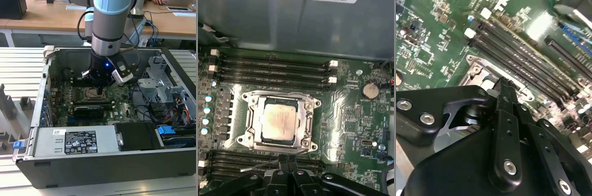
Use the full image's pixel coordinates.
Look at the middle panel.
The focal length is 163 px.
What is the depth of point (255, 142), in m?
0.204
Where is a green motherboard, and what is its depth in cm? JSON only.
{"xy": [351, 106], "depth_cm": 21.0}
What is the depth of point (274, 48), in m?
0.209
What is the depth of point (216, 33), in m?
0.186
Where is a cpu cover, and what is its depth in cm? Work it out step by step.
Location: (308, 118)
Endpoints: (274, 151), (279, 92)
Span in pixels = sqrt((279 - 274)**2 + (151 - 92)**2) = 59 px
Physical span ~ 7.6 cm
Depth = focal length * physical span / span in pixels = 163 * 7.6 / 59 = 21.0 cm
